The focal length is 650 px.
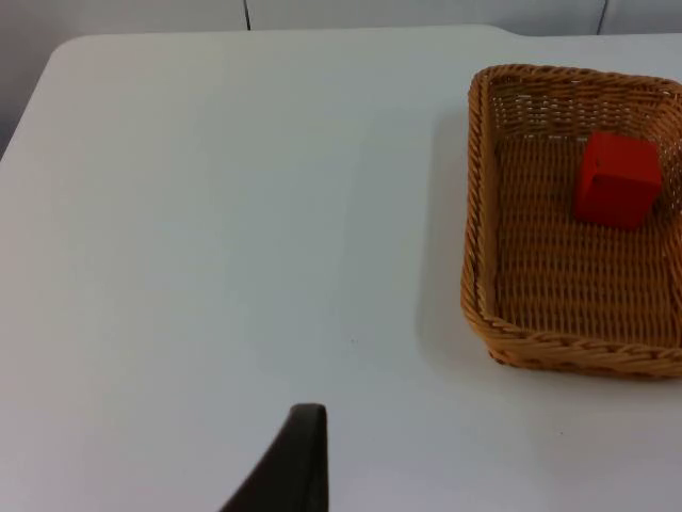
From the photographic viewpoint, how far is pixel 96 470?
1.362 feet

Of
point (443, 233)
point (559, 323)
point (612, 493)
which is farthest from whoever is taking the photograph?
point (443, 233)

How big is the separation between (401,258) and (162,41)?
0.413 meters

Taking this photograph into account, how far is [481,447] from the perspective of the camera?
0.421 metres

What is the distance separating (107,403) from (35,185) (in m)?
0.247

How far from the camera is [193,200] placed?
57.2 centimetres

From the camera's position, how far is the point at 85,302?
0.502 meters

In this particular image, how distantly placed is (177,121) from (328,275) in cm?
25.0

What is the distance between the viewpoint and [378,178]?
58.7cm

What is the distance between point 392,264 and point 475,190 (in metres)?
0.089

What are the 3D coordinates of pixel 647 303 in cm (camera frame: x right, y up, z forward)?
(21.9, -2.6, 47.8)

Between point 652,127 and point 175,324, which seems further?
point 652,127

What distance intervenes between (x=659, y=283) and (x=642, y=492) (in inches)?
6.38

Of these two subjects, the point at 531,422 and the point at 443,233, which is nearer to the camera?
the point at 531,422

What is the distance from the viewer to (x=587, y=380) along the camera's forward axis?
1.479ft

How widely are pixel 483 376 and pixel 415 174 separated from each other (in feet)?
0.693

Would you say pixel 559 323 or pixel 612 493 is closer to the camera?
pixel 612 493

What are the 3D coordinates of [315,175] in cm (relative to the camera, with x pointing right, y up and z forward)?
(-2.7, 8.4, 59.0)

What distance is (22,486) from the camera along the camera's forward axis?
40.9cm

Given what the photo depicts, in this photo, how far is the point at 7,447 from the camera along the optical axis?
0.426 meters

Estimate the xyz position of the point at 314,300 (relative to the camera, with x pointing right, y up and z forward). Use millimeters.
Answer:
(-23, -25, 499)

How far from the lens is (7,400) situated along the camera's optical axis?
17.65 inches

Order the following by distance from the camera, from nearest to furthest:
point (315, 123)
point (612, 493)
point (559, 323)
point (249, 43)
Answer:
point (612, 493), point (559, 323), point (315, 123), point (249, 43)
